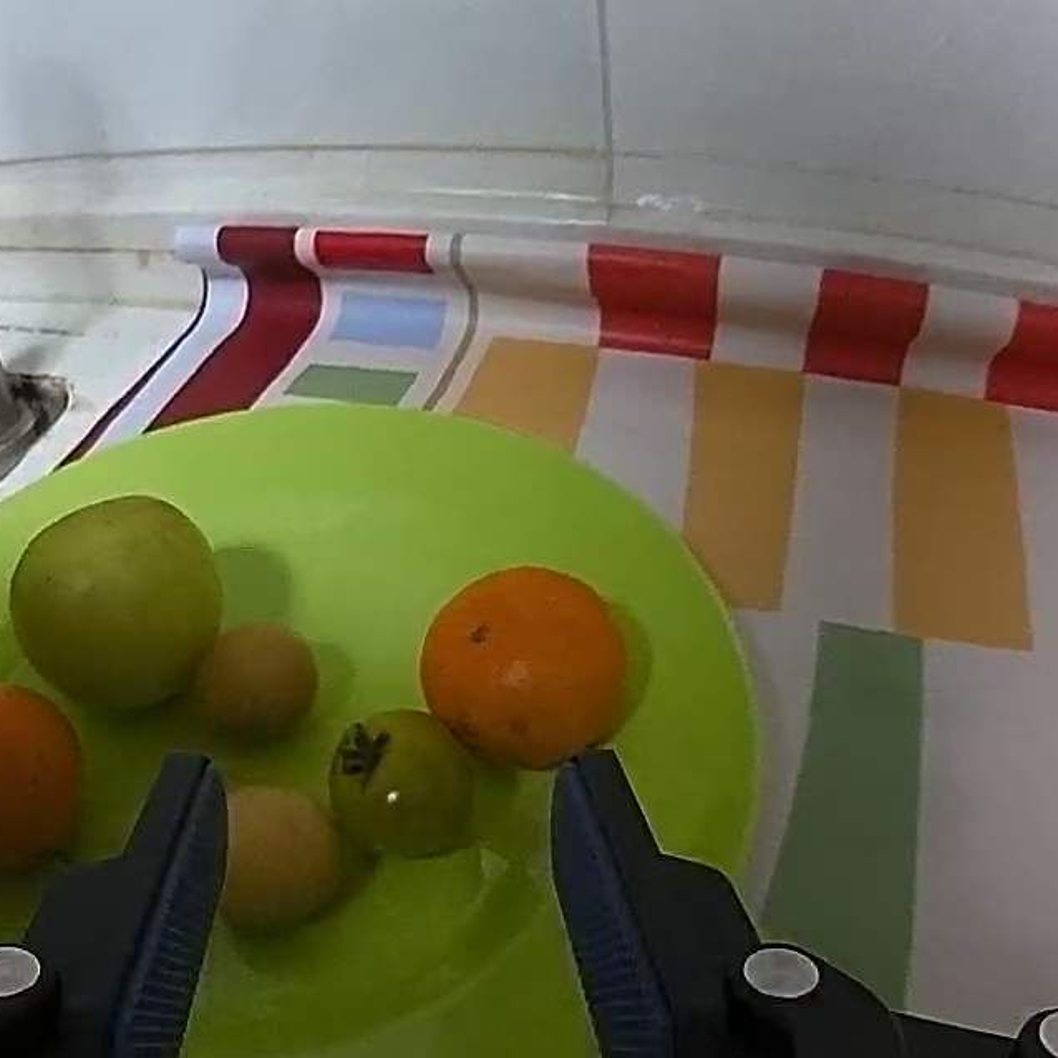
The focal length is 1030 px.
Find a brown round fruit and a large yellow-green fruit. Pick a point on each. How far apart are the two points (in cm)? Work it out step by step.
Brown round fruit: at (257, 677), depth: about 22.1 cm
Large yellow-green fruit: at (120, 602), depth: about 21.5 cm
Difference across the image: about 3.4 cm
Depth difference = 22.1 - 21.5 = 0.6 cm
Straight-line distance = sqrt(difference across the image^2 + depth difference^2) = sqrt(3.4^2 + 0.6^2) = 3.5 cm
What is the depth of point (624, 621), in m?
0.23
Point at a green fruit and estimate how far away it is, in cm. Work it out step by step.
Position in the image: (395, 773)
Edge pixels: (401, 710), (401, 856)
Span in pixels = 856 - 710 = 146 px
True span: about 2.9 cm
Distance from the camera = focal length * true span / span in pixels = 1030 * 2.9 / 146 = 20.5 cm
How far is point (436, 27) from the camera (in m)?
0.31
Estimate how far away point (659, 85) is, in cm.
29.8
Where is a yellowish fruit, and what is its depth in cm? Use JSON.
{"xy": [286, 864], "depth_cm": 18.4}
